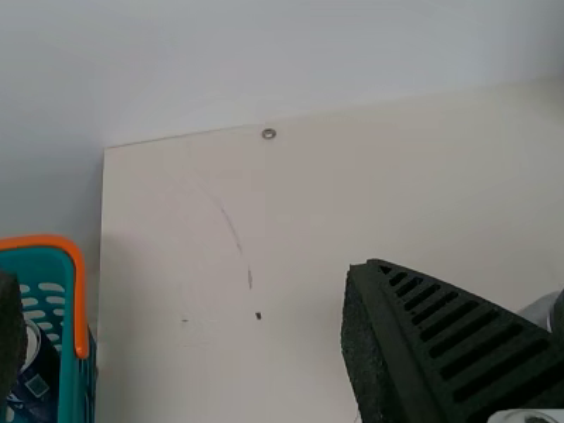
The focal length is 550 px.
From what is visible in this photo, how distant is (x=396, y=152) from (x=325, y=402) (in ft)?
0.836

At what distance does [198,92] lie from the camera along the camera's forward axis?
0.533 meters

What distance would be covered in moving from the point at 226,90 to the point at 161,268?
189 millimetres

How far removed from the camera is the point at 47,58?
0.476 meters

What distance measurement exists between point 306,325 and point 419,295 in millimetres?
323

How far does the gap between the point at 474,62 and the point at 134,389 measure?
1.450 feet

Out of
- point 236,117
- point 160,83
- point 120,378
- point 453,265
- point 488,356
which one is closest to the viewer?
point 488,356

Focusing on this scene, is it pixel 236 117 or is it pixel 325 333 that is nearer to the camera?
pixel 325 333

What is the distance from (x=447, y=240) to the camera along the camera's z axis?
47.0 cm

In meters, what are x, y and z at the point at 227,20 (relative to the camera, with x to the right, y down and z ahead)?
(-0.048, -0.167, 0.483)

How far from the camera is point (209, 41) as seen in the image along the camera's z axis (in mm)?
495

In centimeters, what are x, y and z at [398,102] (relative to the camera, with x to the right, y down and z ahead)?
(11.7, -11.2, 58.3)

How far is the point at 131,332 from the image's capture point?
0.423 meters

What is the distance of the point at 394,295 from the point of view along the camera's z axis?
0.355 ft

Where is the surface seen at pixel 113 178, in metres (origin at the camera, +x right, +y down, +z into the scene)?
(-0.167, -0.033, 0.532)

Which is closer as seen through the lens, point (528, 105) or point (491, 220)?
point (491, 220)

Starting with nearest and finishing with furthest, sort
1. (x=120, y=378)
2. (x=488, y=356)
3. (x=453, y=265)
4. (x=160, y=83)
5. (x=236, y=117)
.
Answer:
(x=488, y=356) → (x=120, y=378) → (x=453, y=265) → (x=160, y=83) → (x=236, y=117)

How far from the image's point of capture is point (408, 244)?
1.540ft

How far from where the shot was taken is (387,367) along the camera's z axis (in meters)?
0.091

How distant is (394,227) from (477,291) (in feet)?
0.275

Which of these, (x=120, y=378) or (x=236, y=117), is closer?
(x=120, y=378)

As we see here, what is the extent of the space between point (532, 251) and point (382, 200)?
0.124 m

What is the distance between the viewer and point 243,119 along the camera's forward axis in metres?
0.566
